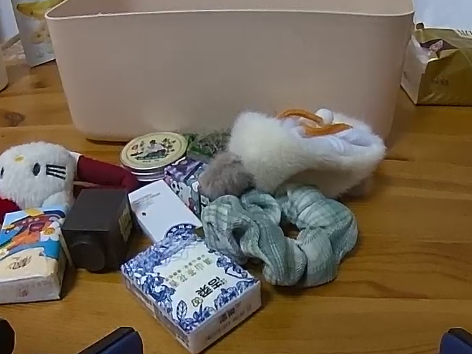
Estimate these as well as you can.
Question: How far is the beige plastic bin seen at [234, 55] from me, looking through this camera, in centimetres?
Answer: 30

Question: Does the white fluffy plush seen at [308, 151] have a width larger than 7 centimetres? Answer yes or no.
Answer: No.

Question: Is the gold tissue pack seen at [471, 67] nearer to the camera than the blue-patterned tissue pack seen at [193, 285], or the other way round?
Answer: blue-patterned tissue pack

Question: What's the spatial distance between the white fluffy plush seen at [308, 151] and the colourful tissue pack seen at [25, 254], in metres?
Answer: 0.17

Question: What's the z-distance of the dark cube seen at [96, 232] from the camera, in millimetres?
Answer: 243

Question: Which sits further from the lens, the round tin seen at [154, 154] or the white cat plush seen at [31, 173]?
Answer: round tin

